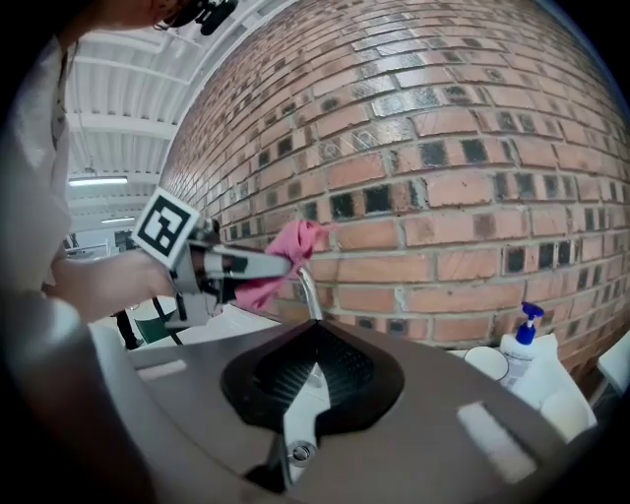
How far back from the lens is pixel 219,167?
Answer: Approximately 0.493 m.
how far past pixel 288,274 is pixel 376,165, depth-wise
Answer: Approximately 0.031 m.
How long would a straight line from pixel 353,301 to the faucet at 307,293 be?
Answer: Approximately 0.106 m.
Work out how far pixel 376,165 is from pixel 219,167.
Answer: Approximately 0.592 m.
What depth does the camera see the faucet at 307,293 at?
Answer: Approximately 0.247 m.
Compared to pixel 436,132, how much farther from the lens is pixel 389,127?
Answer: Approximately 0.038 m.
